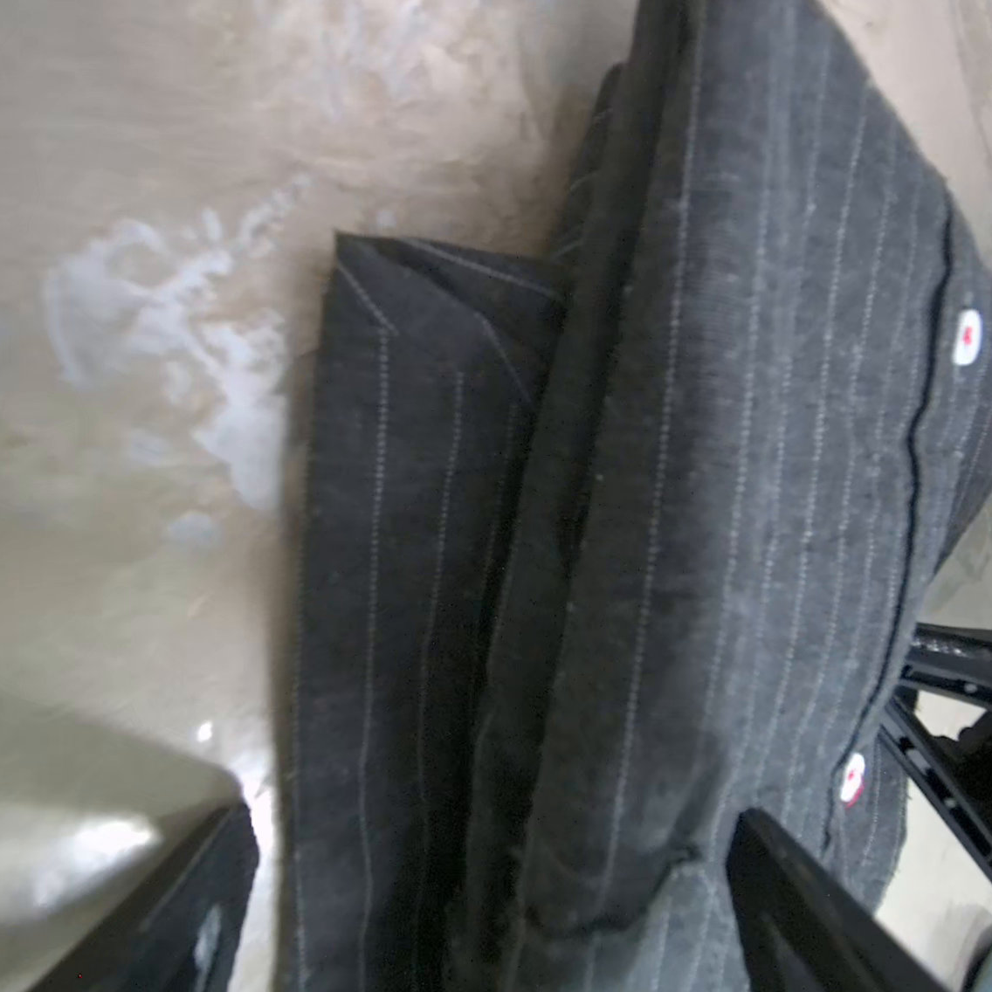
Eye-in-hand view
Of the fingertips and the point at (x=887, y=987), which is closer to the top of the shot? the fingertips
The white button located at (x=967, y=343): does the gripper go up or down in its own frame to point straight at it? up
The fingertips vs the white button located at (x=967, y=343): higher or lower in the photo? lower
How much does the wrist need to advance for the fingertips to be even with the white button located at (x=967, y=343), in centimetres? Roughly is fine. around 8cm
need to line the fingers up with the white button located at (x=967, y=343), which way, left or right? right
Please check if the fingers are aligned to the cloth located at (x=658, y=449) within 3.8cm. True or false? false
